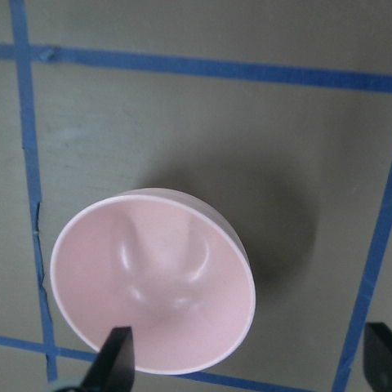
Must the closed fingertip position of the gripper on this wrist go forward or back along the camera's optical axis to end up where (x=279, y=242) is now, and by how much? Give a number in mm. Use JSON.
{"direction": "forward", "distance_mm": 94}

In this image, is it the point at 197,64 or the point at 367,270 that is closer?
the point at 197,64

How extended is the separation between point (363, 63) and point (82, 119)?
173mm

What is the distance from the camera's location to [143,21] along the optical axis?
0.722 feet

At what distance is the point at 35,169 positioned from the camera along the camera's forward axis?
26.9 centimetres

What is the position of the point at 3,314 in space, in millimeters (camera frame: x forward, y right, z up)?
(324, -161, -99)

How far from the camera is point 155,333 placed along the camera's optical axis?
258mm

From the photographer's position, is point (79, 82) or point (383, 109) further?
point (79, 82)

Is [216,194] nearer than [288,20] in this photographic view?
No

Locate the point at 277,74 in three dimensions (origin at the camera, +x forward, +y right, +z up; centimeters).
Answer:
(21.6, 4.7, 7.0)

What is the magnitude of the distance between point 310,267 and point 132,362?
15.0cm

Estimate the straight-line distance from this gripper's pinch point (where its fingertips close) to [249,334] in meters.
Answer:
0.136

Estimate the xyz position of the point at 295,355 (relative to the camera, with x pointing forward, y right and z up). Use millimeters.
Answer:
(283, 76, -121)

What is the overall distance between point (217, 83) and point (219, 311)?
0.144 m

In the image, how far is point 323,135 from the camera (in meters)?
0.222

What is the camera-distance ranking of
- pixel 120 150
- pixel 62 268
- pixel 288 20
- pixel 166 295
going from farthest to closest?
pixel 166 295
pixel 120 150
pixel 62 268
pixel 288 20

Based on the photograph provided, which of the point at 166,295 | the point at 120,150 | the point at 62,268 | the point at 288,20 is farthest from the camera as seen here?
the point at 166,295

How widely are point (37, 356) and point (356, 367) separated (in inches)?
10.39

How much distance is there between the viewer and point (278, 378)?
11.59 inches

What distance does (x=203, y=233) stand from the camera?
10.05 inches

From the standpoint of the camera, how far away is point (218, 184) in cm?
24.7

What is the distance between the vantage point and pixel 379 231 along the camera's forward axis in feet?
0.775

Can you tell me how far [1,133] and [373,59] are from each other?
0.782ft

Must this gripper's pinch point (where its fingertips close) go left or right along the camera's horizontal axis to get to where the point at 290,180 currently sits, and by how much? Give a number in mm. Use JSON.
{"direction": "right", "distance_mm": 39}

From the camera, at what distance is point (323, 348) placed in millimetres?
276

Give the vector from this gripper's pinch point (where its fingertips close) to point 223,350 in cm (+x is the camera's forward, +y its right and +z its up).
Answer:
(6.5, -0.5, -3.4)
